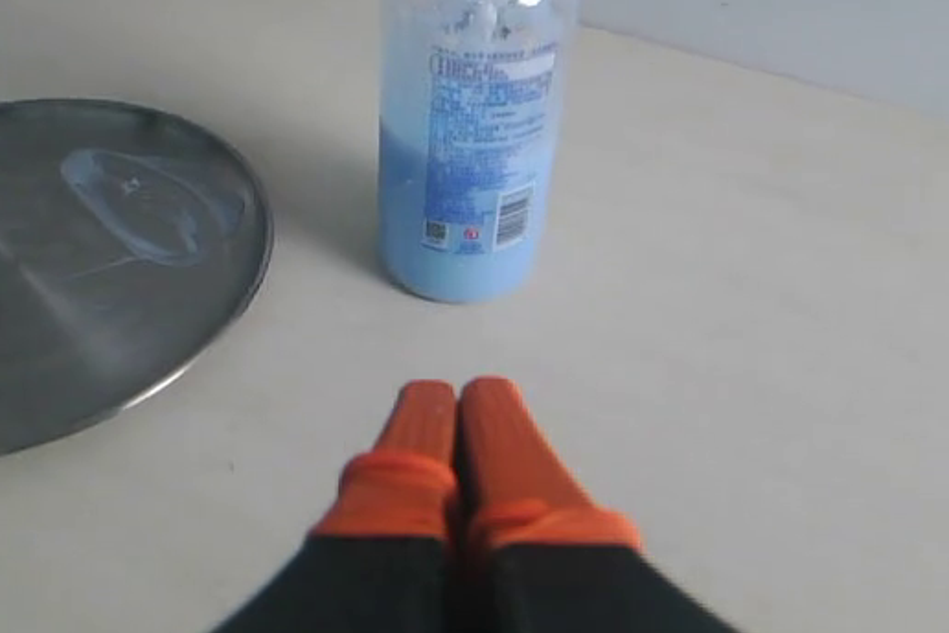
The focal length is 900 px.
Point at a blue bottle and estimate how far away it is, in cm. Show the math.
Location: (475, 161)
Edge pixels: (382, 32), (566, 58)
Apparent span = √((566 − 382)² + (58 − 32)²) = 186 px
Physical span ≈ 8.1 cm
Depth = focal length × physical span ÷ apparent span = 900 × 8.1 ÷ 186 = 39.2 cm
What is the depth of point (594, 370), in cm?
44.0
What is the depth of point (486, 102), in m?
0.385
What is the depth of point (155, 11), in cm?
68.2
